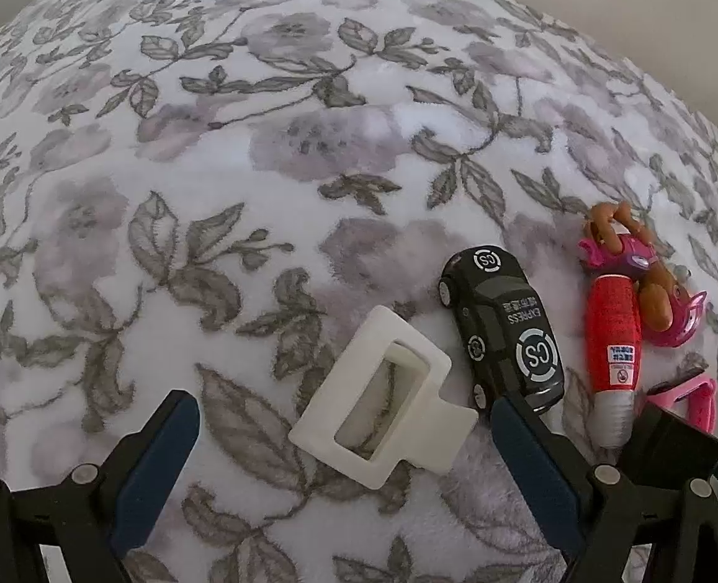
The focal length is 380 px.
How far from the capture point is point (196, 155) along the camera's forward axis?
6.35 inches

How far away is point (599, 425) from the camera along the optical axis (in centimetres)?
13.4

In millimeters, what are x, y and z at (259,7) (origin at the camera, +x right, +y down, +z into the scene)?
(-74, -220, 228)

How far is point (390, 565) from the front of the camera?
0.113 metres

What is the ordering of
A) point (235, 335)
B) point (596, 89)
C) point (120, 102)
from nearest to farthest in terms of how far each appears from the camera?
point (235, 335) < point (120, 102) < point (596, 89)

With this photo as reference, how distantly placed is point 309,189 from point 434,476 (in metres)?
0.130

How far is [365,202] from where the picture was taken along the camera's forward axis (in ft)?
0.543

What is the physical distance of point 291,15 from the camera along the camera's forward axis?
22.3 cm

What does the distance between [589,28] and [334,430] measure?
45.1 cm

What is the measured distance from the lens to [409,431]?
0.374 feet

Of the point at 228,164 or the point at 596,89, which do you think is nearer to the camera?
the point at 228,164

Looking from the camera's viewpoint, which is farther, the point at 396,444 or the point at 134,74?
the point at 134,74

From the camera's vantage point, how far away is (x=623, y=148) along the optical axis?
0.202 m

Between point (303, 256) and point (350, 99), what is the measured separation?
0.100 m

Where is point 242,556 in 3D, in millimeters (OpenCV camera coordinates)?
(-41, 97, 109)

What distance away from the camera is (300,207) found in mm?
162

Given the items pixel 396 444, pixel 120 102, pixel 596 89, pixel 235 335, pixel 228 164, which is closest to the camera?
pixel 396 444

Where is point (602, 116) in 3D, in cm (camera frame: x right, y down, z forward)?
(17.7, -12.5, 21.2)

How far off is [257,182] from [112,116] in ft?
0.390

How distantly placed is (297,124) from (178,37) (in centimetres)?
15.3

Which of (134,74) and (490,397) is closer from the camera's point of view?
(490,397)

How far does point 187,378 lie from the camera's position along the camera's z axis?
131mm

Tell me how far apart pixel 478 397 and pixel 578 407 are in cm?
5.1
